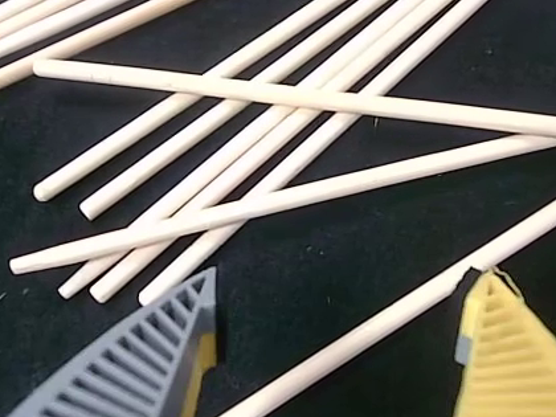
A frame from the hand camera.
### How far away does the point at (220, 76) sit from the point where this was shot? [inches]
7.2 inches

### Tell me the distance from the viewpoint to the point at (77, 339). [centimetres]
16.6 centimetres

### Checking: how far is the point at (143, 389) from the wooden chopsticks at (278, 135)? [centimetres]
9.8 centimetres

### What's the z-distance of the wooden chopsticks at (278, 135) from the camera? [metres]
0.177 metres

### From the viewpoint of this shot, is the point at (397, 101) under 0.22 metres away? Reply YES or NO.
YES

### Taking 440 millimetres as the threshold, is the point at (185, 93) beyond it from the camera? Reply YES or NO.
NO

